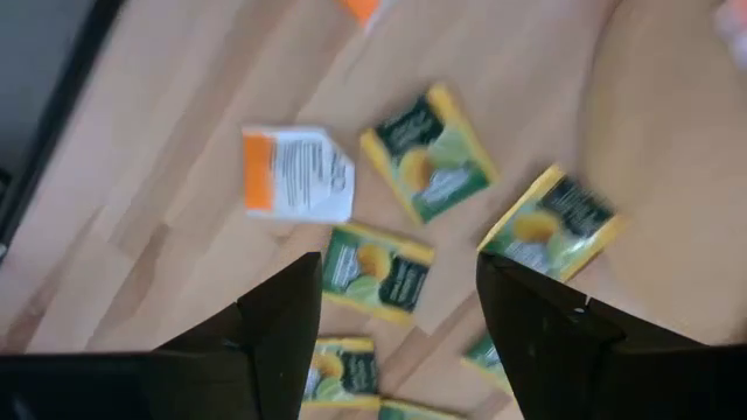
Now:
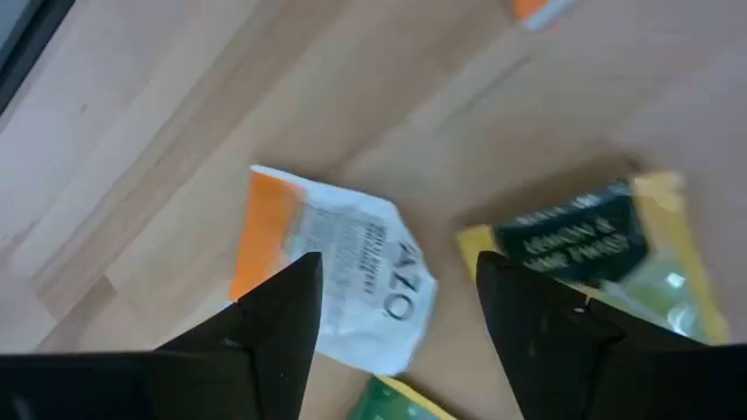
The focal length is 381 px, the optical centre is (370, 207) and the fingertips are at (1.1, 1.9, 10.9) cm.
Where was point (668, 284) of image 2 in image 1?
[454, 138]
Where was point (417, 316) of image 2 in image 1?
[349, 185]
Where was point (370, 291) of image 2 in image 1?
[322, 179]
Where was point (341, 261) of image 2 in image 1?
[303, 168]
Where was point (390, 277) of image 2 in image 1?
[330, 169]
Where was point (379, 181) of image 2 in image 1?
[315, 117]
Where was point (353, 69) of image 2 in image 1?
[287, 60]
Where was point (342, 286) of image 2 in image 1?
[306, 181]
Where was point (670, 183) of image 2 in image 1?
[443, 90]
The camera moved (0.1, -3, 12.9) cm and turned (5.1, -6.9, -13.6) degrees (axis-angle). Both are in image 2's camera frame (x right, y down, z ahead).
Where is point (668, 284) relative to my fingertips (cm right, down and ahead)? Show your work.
Match in image 1: (454, 138)
Lens distortion: small
Without the rotation = (454, 138) rotated by (-5.1, 6.9, 13.6) degrees = (513, 198)
Disparity in x = 513 - 668 = -155 px
Pixels from centre = 513 - 370 = 143 px
Depth = (focal length * move right - pixels from centre * move ahead) / disparity = (381 * 0.1 - 143 * 12.9) / (-155) = (38.1 - 1844.7) / (-155) = -1806.6 / (-155) = 11.7 cm
Right of the camera = (x - centre x) * depth / focal length = (668 - 370) * 11.7 / 381 = 9.2 cm
Down from the camera = (y - centre y) * depth / focal length = (284 - 207) * 11.7 / 381 = 2.4 cm
Offset = (right, down, depth) - fingertips = (9.2, 2.4, 11.7) - (1.1, 1.9, 10.9) = (8.1, 0.5, 0.8) cm
Between the fingers? no
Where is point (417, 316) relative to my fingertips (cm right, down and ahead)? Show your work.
Match in image 1: (349, 185)
Lens distortion: small
Without the rotation = (349, 185) rotated by (-5.1, 6.9, 13.6) degrees = (396, 220)
Disparity in y = 220 - 316 = -96 px
Pixels from centre = 220 - 207 = 13 px
Depth = (focal length * move down - pixels from centre * move ahead) / disparity = (381 * (-3) - 13 * 12.9) / (-96) = (-1143 - 167.7) / (-96) = -1310.7 / (-96) = 13.7 cm
Right of the camera = (x - centre x) * depth / focal length = (417 - 370) * 13.7 / 381 = 1.7 cm
Down from the camera = (y - centre y) * depth / focal length = (316 - 207) * 13.7 / 381 = 3.9 cm
Offset = (right, down, depth) - fingertips = (1.7, 3.9, 13.7) - (1.1, 1.9, 10.9) = (0.6, 2.0, 2.8) cm
Between the fingers? no
